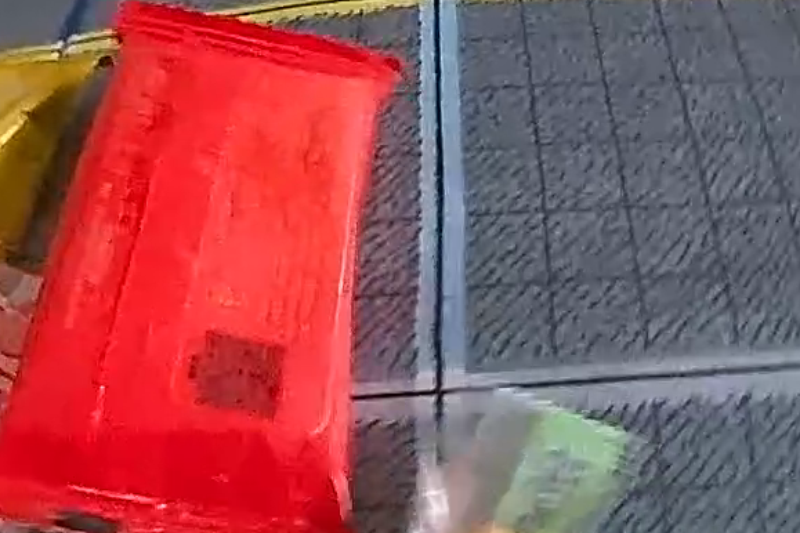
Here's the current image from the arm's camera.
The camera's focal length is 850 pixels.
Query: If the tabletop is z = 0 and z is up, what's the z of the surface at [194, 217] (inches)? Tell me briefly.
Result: It's 0.9 inches up.
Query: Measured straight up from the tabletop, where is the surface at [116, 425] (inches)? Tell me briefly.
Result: It's 1.1 inches up.
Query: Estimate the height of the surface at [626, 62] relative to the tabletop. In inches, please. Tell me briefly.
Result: It's 0.0 inches up.
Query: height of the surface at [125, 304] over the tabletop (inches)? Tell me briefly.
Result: It's 1.1 inches up.
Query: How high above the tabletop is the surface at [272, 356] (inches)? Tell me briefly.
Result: It's 0.7 inches up.
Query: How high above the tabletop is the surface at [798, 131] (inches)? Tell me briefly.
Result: Its height is 0.0 inches.
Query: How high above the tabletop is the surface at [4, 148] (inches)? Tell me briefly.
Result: It's 0.7 inches up.
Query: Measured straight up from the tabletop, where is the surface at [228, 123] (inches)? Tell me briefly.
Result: Its height is 0.8 inches.
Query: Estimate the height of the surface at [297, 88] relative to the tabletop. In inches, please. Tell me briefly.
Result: Its height is 0.6 inches.
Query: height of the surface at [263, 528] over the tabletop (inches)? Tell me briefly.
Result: It's 0.7 inches up.
